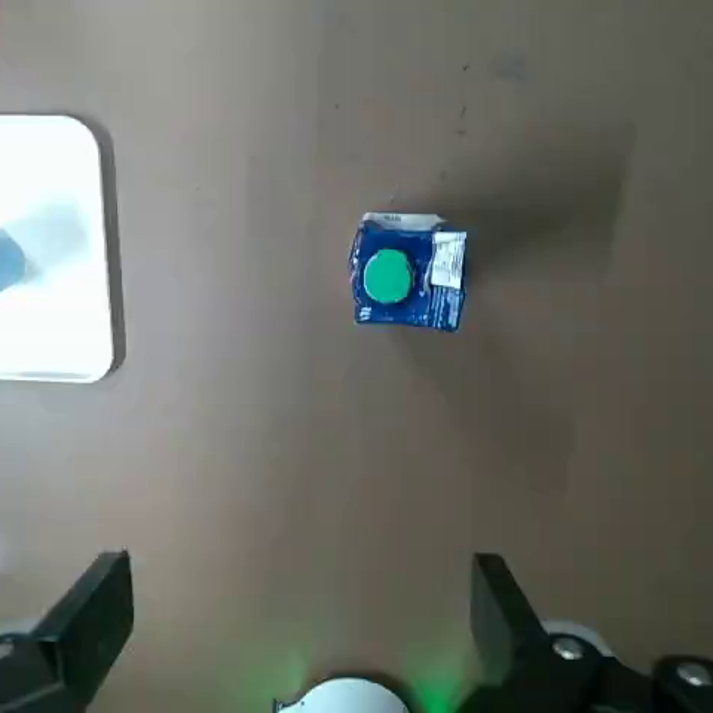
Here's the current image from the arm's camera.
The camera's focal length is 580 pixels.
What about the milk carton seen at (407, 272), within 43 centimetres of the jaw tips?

yes

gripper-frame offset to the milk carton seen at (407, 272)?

right by 5.4 centimetres / up by 8.5 centimetres / forward by 23.7 centimetres

